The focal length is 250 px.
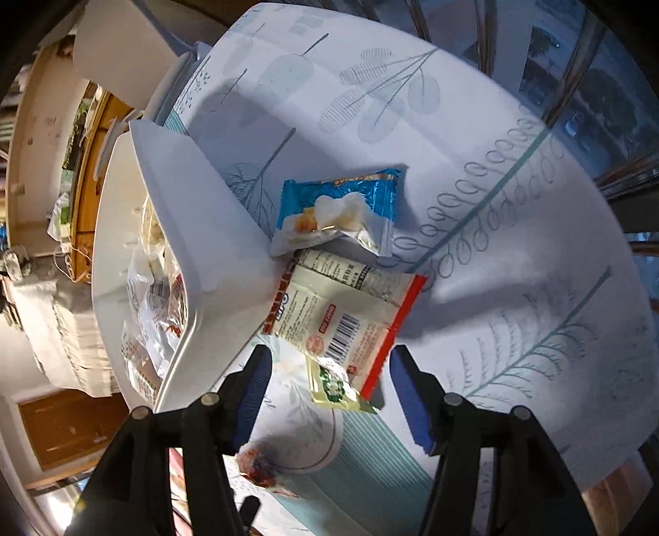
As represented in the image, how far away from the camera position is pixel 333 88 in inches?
5.49

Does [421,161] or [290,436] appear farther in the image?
[290,436]

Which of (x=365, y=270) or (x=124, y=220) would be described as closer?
(x=365, y=270)

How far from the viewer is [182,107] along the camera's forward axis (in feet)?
0.756

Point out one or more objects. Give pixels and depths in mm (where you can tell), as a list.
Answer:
- white chair (110, 48)
- bin (206, 246): 114 mm
- small green packet (333, 388): 149 mm
- white-and-red packet (346, 317): 127 mm
- blue packet (342, 205): 120 mm

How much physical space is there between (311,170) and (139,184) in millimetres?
229

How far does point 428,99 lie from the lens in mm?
113

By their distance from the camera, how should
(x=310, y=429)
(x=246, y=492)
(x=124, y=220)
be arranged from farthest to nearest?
(x=246, y=492)
(x=124, y=220)
(x=310, y=429)

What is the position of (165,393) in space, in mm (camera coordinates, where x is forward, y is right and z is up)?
(136, -114, -76)

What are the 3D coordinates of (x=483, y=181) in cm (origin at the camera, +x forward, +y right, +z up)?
(10.9, 8.2, 5.5)

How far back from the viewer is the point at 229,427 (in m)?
0.067

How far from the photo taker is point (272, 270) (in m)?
0.148

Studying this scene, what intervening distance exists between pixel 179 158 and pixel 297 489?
0.344 meters

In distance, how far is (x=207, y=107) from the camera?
204 mm

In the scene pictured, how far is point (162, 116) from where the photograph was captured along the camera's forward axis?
10.05 inches

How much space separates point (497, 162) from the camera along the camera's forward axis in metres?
0.103

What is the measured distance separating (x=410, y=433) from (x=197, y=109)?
379mm

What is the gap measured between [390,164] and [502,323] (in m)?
0.109
